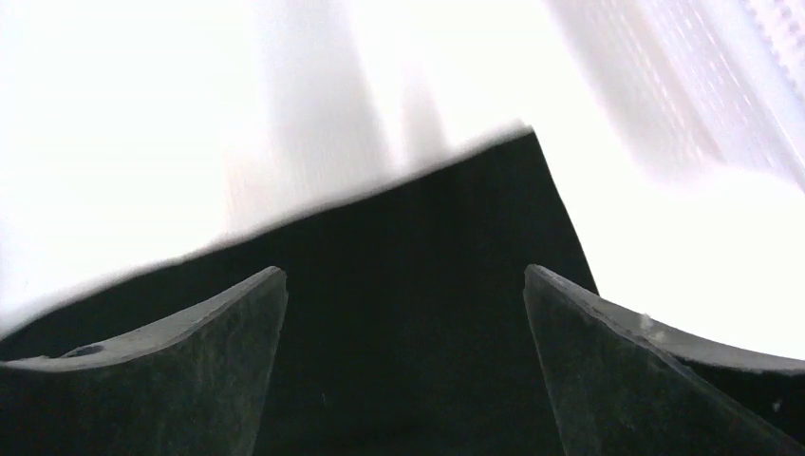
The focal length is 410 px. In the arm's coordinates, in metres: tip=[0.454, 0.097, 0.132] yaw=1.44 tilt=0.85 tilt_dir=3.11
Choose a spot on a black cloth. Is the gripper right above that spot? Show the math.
Black cloth: at (406, 377)
Spot straight below the gripper: (425, 248)
Offset right in the picture ≈ -0.012 m
Offset up in the picture ≈ -0.088 m
Picture right, in the arm's axes = (cos(yaw), sin(yaw)) = (cos(1.44), sin(1.44)) = (0.130, 0.991)
Picture up, in the arm's axes = (-sin(yaw), cos(yaw)) = (-0.991, 0.130)
Move = offset right × picture right + offset up × picture up = -0.012 × (0.130, 0.991) + (-0.088) × (-0.991, 0.130) = (0.086, -0.023) m
New position = tip + move = (0.454, 0.097) + (0.086, -0.023) = (0.540, 0.074) m
Length of the move = √(0.086² + (-0.023)²) = 0.089 m
Lined up (within 0.02 m)? 0.089 ≥ 0.02, so no
